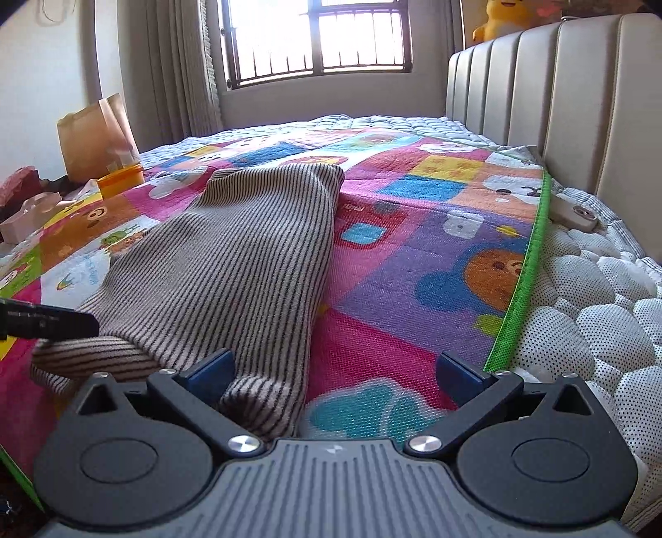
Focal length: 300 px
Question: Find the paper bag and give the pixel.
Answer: [95, 136]

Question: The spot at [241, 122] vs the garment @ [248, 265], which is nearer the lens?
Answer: the garment @ [248, 265]

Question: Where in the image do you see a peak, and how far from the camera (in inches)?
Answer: The camera can't see the peak from here.

